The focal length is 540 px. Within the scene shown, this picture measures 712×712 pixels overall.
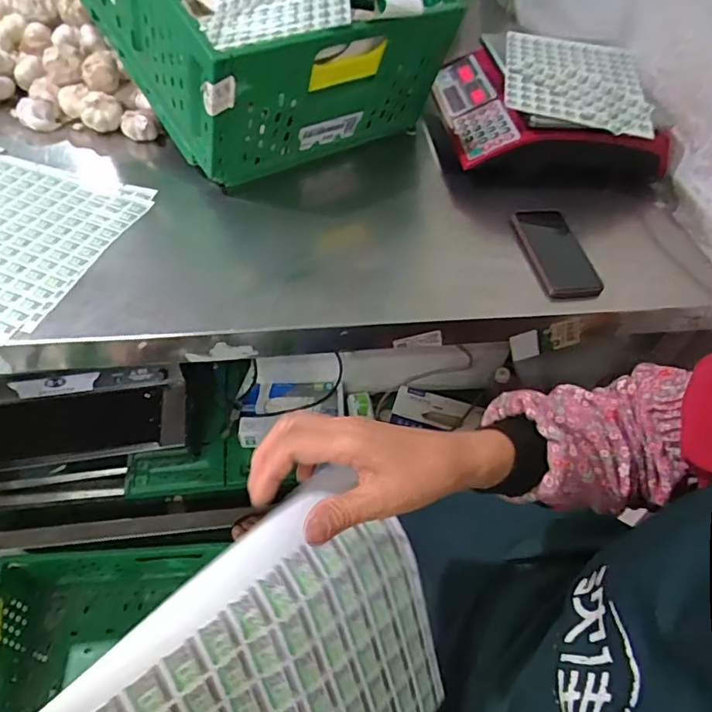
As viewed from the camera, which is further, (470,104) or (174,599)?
(470,104)

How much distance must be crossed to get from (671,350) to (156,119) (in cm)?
84.4

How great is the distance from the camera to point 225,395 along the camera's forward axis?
1161 mm

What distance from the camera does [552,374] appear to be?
45.30 inches

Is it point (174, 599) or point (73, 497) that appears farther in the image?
point (73, 497)

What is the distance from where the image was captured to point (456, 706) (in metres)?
0.482

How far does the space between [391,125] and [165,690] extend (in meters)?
0.839

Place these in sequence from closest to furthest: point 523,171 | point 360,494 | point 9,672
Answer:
point 360,494
point 523,171
point 9,672

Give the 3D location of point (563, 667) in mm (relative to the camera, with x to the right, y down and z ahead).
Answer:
(134, 200, 348)

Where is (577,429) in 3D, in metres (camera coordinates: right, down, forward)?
(0.163, 0.054, 0.397)

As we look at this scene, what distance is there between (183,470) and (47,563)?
288 mm

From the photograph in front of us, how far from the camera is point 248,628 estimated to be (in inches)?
11.86

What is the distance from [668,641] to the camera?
10.80 inches

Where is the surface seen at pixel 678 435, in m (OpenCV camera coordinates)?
(0.238, 0.059, 0.399)

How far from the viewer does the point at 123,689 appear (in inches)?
10.27

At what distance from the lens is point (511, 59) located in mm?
821

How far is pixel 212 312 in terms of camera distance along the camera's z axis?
636mm

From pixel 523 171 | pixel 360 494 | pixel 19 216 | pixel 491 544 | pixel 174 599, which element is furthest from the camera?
pixel 523 171

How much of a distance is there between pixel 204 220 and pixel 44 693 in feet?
3.089

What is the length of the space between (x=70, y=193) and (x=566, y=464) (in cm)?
72.2

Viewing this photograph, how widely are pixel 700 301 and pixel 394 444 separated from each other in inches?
22.25

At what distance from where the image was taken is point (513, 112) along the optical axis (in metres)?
0.768

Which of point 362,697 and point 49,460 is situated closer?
point 362,697
